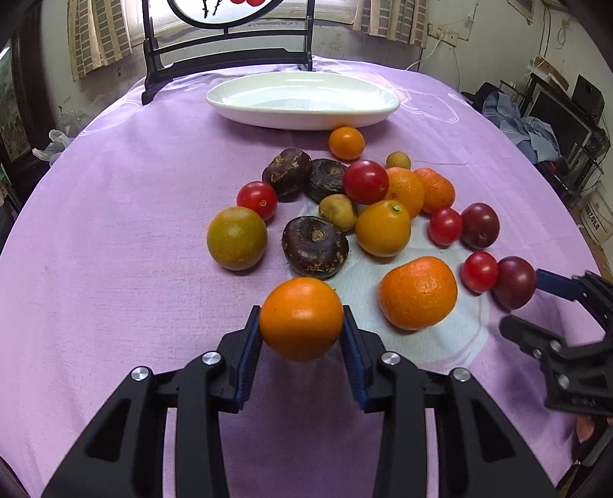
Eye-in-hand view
**Find the white oval dish and give the pixel. If something is missing from the image, reply 'None'.**
x=304, y=99

**Locate any green-yellow citrus and estimate the distance from the camera (meters). If something is missing from the image, reply 'None'.**
x=237, y=237, 0.128 meters

**At which pixel can you see a bumpy mandarin, and how far away, in meters? If something is missing from the image, reply 'None'.**
x=419, y=292, 0.109 meters

**Give a pixel on a dark wooden screen stand, and its distance along the optical axis in meters. If something is missing from the image, reply 'None'.**
x=229, y=61, 0.381 meters

